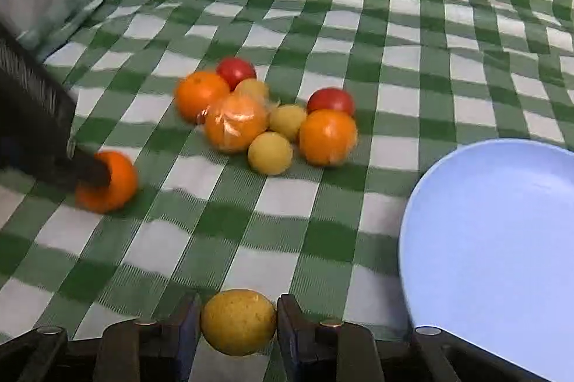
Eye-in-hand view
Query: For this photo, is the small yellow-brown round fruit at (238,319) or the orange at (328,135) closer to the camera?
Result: The small yellow-brown round fruit.
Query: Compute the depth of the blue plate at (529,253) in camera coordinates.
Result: 20.9 cm.
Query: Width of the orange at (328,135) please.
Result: 3.7 cm.
